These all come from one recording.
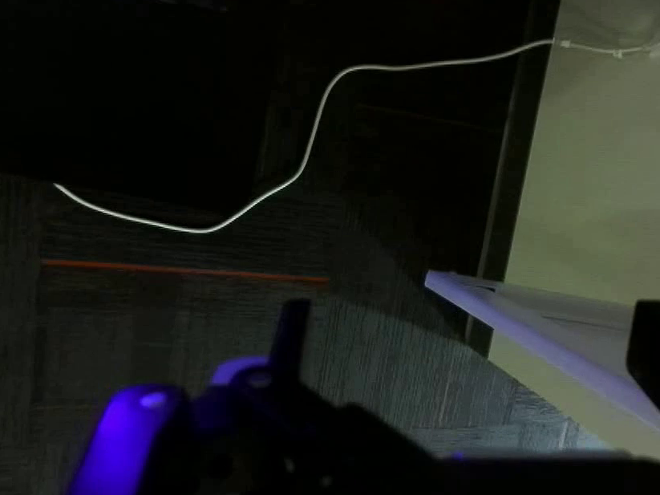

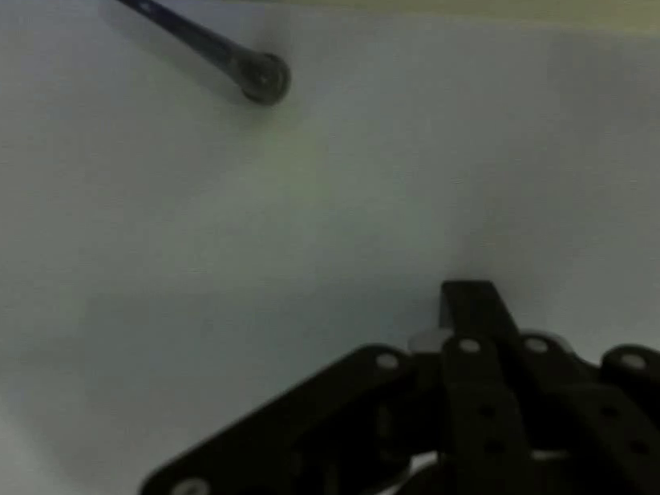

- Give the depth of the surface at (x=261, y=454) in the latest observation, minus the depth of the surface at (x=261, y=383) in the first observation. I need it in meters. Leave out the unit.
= -0.02
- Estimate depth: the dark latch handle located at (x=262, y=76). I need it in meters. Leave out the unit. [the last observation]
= 0.15
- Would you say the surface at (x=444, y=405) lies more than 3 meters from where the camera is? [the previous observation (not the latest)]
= no
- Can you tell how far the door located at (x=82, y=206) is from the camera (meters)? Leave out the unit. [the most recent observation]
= 0.18
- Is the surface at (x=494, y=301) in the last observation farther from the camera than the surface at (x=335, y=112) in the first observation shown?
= no
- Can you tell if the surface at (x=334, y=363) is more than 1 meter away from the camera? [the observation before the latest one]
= yes
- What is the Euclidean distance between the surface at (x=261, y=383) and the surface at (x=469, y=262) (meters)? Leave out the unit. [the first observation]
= 1.53
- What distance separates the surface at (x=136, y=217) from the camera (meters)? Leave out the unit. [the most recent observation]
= 0.17
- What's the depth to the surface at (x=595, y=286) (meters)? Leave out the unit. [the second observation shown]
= 0.17
